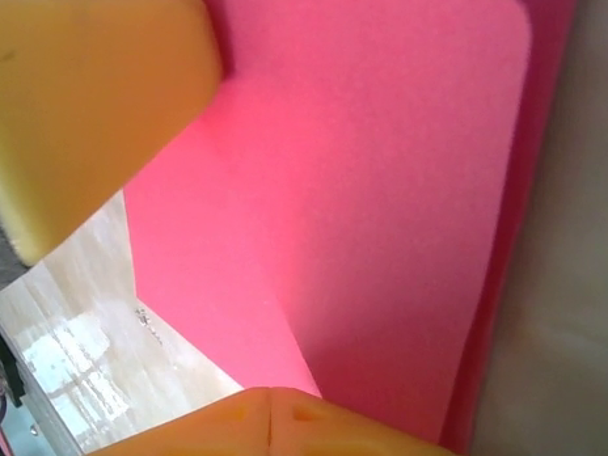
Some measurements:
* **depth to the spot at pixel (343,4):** 61mm
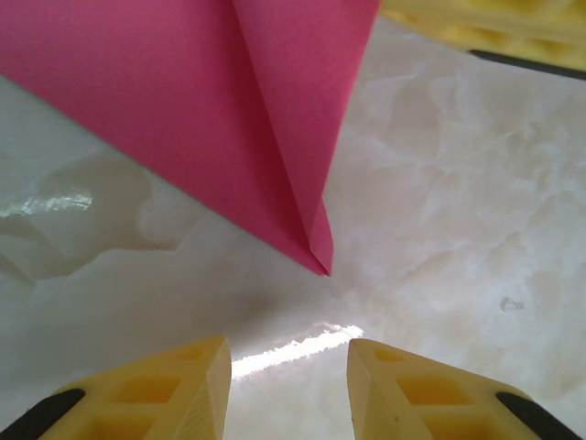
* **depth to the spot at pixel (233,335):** 110mm
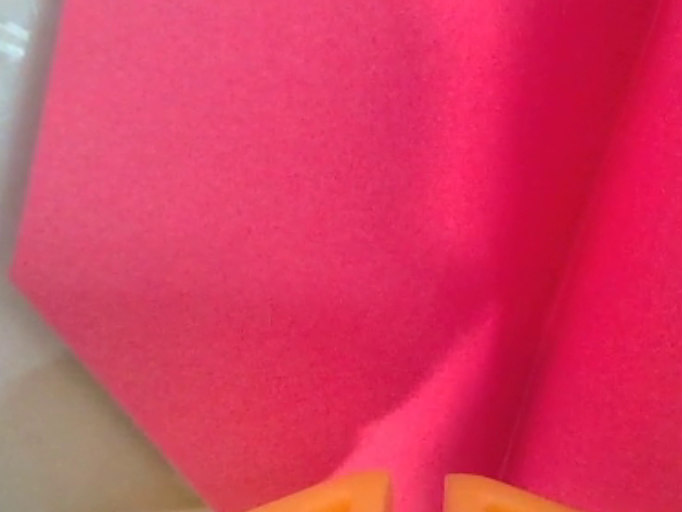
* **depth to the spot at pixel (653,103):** 85mm
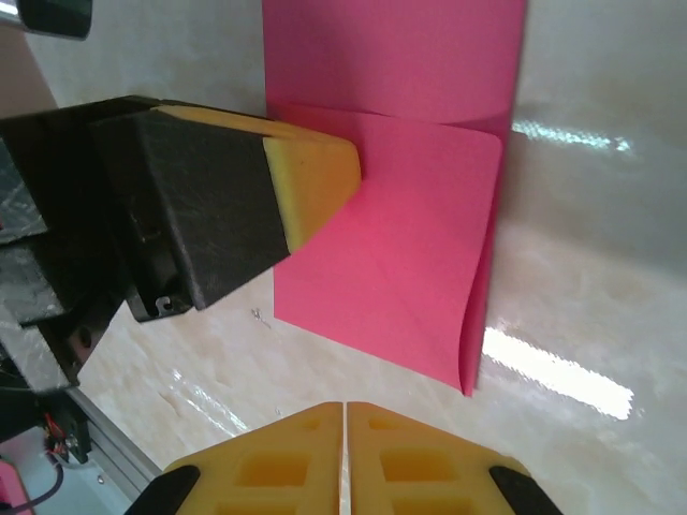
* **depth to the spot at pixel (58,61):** 251mm
